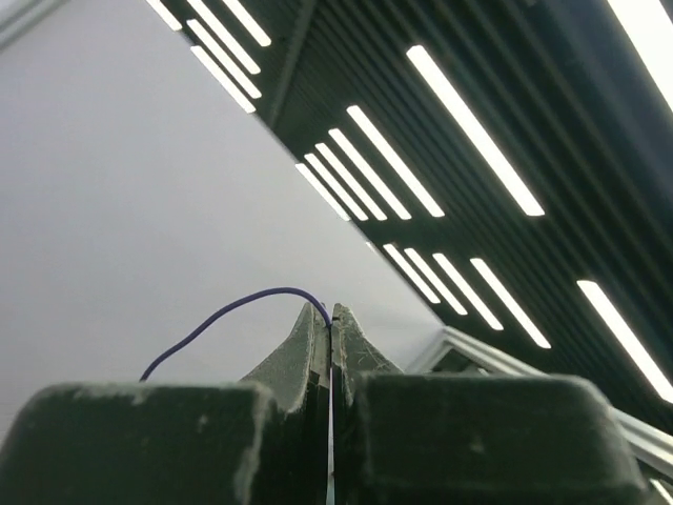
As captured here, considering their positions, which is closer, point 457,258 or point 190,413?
point 190,413

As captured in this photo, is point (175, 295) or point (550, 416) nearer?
point (550, 416)

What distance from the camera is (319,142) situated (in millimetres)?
3605

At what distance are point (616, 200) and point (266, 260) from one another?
161.9cm

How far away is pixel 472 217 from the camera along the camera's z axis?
8.746 ft

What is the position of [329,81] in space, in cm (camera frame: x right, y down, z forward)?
(-5.2, -113.0, 268.9)

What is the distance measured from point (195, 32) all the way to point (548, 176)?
3094 millimetres

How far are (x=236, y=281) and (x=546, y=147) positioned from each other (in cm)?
155.5

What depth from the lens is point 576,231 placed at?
204.3 cm

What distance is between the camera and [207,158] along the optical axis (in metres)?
0.782

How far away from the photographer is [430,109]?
2.164m

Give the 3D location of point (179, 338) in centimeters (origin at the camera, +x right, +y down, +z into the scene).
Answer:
(-31.0, 16.3, 80.5)

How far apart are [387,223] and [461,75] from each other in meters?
2.097

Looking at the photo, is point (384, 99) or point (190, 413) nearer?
point (190, 413)

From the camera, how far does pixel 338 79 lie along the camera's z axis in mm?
2592

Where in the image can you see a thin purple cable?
[229,307]

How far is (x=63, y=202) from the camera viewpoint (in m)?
0.738

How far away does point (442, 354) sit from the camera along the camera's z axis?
0.901m
